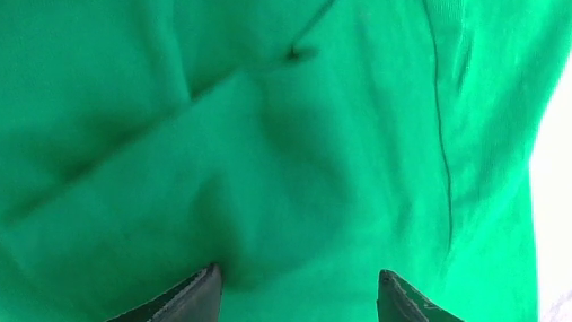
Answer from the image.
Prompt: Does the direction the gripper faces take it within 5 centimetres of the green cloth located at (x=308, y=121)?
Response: yes

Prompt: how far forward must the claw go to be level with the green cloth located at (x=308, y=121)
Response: 4.0 centimetres

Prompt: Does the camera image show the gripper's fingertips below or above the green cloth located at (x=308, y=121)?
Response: below

